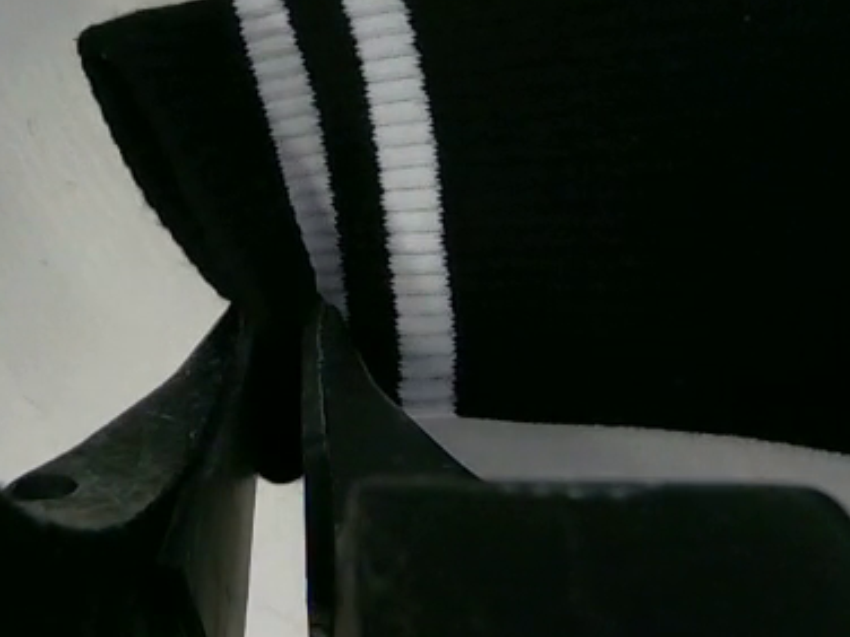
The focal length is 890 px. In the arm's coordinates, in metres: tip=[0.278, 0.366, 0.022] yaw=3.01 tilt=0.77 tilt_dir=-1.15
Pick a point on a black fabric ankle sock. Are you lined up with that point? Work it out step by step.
Black fabric ankle sock: pixel (668, 166)
Where the gripper would land if lowered vertically: (302, 311)
Gap right in the picture ≈ 0.057 m
Gap up in the picture ≈ 0.031 m
Picture right, in the arm's axes = (cos(yaw), sin(yaw)) = (cos(3.01), sin(3.01)) = (-0.991, 0.131)
Picture up, in the arm's axes = (-sin(yaw), cos(yaw)) = (-0.131, -0.991)
Move = gap right × picture right + gap up × picture up = 0.057 × (-0.991, 0.131) + 0.031 × (-0.131, -0.991) = (-0.061, -0.023) m
New position = tip + move = (0.278, 0.366) + (-0.061, -0.023) = (0.217, 0.343) m
Length of the move = √((-0.061)² + (-0.023)²) = 0.065 m
Lined up (within 0.02 m)? 0.065 ≥ 0.02, so no
